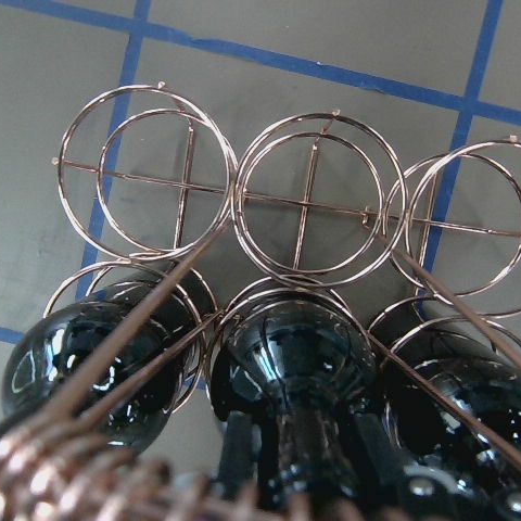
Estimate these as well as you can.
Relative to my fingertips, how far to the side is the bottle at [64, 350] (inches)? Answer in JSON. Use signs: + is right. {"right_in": -3.7}
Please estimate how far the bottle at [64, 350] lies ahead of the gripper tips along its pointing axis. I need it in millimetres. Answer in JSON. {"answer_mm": 47}
